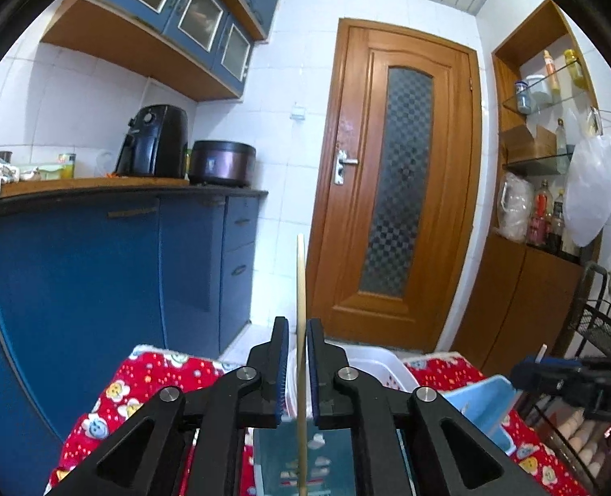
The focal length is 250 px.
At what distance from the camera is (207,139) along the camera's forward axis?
129.9cm

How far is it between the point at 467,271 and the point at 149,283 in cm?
145.1

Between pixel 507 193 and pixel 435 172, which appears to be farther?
pixel 435 172

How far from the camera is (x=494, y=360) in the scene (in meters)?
0.748

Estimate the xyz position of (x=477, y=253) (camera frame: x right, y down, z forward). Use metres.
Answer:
(0.932, 0.018, 1.137)

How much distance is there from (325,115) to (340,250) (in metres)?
0.722

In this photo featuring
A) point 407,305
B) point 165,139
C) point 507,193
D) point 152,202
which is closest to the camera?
point 152,202

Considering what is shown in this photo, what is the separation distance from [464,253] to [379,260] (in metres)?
0.498

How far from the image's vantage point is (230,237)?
102.9 centimetres

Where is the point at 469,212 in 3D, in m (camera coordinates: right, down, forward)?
(0.889, -0.201, 1.145)

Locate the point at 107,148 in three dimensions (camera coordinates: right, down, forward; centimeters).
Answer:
(-80.2, -42.0, 73.3)

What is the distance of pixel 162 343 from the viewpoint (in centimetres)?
62.5

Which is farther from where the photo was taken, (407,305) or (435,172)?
(407,305)

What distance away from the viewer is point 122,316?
18.01 inches

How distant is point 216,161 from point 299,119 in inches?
20.36

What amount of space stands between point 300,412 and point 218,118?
151.6cm

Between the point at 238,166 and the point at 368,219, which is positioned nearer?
the point at 238,166

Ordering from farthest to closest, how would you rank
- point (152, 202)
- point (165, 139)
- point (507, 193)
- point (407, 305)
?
point (407, 305)
point (507, 193)
point (165, 139)
point (152, 202)

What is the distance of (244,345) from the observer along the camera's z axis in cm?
124.8

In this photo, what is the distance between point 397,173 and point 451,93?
0.617 meters

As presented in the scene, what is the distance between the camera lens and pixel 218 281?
0.972 m

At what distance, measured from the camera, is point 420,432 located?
5.0 cm

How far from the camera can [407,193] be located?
1206mm
